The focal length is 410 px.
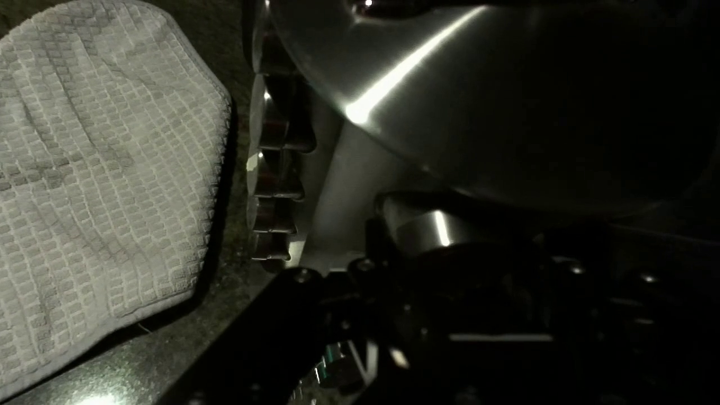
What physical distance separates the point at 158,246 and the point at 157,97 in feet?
0.68

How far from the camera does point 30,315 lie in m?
0.35

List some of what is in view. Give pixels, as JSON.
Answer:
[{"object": "metal-lidded jar", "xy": [422, 232]}]

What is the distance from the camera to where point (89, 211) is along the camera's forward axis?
1.323 feet

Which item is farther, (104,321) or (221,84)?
(221,84)

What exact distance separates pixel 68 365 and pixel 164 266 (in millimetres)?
109

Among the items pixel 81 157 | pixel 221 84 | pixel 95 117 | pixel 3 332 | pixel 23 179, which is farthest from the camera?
pixel 221 84

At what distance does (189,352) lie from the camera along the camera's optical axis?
376 millimetres

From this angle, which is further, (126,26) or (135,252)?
(126,26)

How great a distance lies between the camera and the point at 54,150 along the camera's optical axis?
428mm

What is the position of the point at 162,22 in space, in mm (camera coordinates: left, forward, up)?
(268, 552, 243)

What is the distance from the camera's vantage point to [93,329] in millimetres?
352

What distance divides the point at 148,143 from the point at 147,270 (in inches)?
6.35

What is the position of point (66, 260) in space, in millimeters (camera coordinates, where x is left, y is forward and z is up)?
(278, 387, -53)

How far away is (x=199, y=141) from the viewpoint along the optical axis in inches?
17.99

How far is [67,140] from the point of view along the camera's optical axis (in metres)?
0.44

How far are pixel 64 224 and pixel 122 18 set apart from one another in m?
0.30

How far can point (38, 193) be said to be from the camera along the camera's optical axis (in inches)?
16.04
